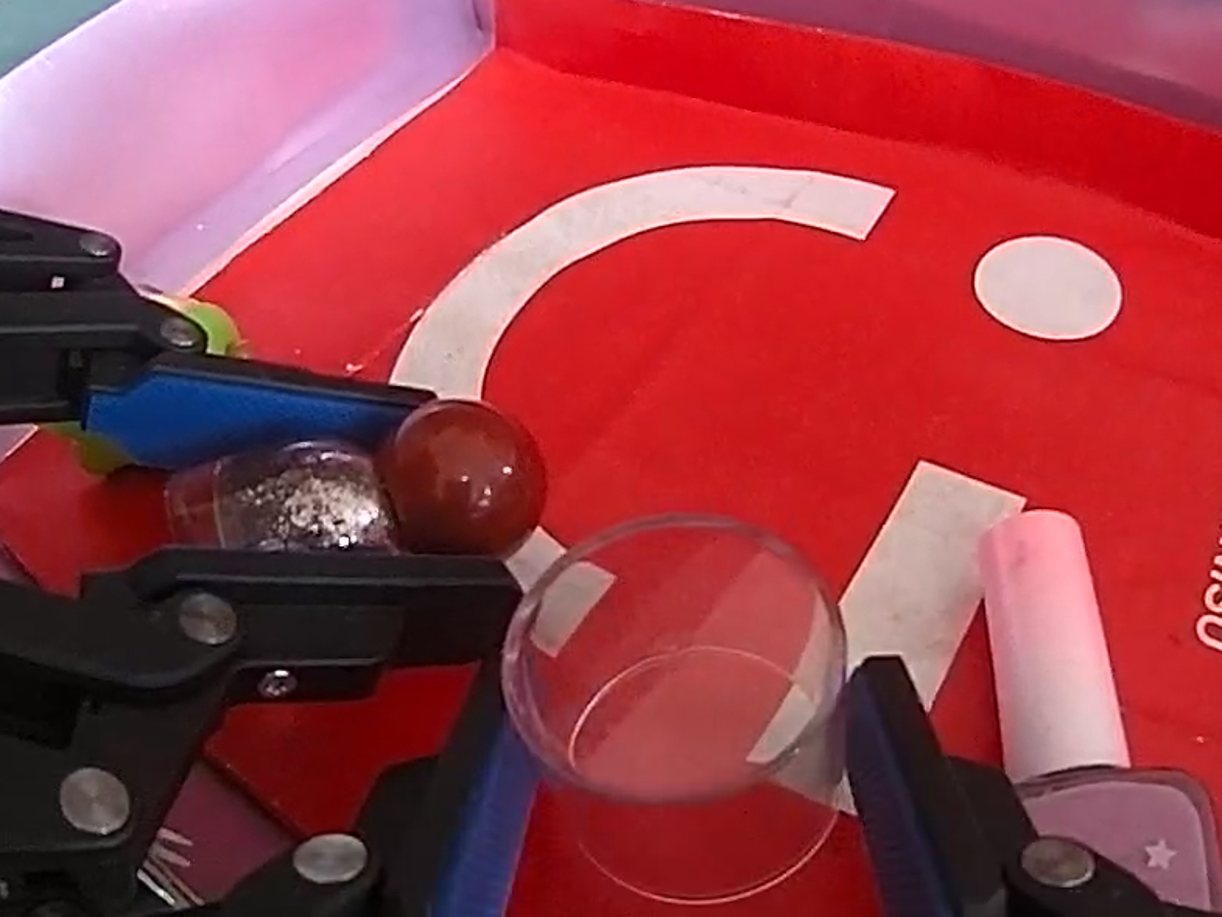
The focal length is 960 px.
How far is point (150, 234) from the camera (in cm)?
21.6
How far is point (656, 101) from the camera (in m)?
0.245
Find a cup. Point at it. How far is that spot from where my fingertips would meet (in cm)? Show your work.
Where the fingertips would meet: at (696, 703), depth ≈ 12.9 cm
Cup: at (673, 685), depth ≈ 10.2 cm
Forward = object depth − fingertip depth = 10.2 − 12.9 = -2.7 cm
Right of the fingertips ≈ -0.3 cm
Down from the fingertips ≈ -1.0 cm
Total distance = √(forward² + right² + down²) = √((-2.7)² + (-0.3)² + (-1.0)²) = 2.9 cm
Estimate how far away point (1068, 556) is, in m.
0.129
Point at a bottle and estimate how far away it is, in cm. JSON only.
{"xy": [291, 498], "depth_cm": 12.5}
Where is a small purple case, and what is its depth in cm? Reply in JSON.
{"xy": [1124, 825], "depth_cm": 10.1}
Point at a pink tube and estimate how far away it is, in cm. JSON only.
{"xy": [1054, 654], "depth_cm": 12.1}
